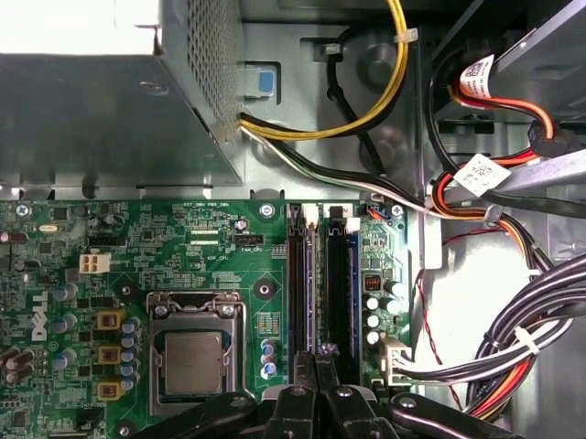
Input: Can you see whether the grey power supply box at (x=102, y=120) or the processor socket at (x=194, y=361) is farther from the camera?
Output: Probably the processor socket.
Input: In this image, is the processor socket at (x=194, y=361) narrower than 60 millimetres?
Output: yes
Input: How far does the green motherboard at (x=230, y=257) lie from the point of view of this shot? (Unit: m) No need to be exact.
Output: Approximately 0.20 metres.
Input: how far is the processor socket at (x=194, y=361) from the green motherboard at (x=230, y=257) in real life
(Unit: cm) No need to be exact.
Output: 6 centimetres
